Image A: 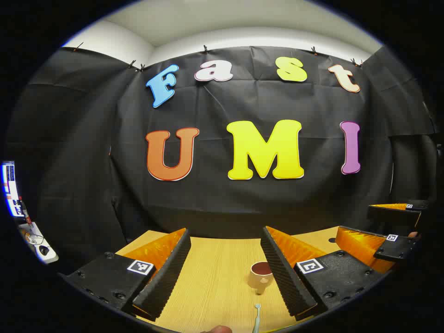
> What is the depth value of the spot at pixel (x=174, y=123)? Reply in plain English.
That's 68.4 centimetres.
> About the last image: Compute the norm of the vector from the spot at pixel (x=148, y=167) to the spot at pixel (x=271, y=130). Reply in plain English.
Around 61.0 centimetres, point to point.
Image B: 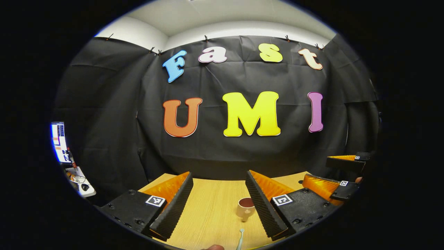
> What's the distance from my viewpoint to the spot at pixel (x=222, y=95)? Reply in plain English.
Somewhere near 64.0 centimetres.
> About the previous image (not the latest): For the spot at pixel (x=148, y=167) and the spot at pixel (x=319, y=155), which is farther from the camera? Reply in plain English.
It's the spot at pixel (x=148, y=167).
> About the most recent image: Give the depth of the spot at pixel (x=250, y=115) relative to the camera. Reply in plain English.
Somewhere near 61.2 centimetres.
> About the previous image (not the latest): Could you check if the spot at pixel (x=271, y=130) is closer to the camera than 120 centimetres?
Yes.
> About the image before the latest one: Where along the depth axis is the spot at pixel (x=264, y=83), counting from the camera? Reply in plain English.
It's roughly 61.7 centimetres from the lens.
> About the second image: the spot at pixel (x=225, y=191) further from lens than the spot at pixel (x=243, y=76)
No.
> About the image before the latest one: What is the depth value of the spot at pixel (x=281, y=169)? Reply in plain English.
59.6 centimetres or so.
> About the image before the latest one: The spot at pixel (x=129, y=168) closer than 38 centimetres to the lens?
No.
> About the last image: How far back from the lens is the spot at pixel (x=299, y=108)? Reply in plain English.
About 55.7 centimetres.
